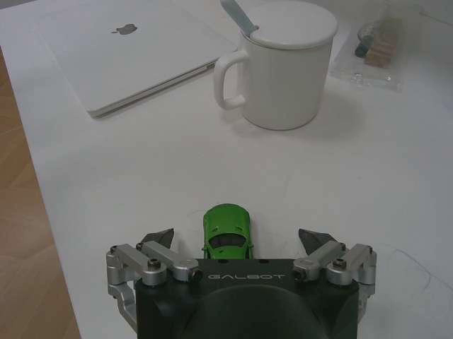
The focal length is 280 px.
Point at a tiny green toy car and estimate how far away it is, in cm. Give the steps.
Location: (226, 230)
Opposite edges: (204, 231), (250, 231)
Size in the image = 250 - 204 = 46 px
Physical size ≈ 3.5 cm
Depth = focal length * physical size / size in the image = 280 * 3.5 / 46 = 21.3 cm
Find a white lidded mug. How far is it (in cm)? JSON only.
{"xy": [284, 68], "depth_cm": 24.1}
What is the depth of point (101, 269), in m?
0.217
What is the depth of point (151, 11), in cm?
46.4
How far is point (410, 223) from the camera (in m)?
0.227
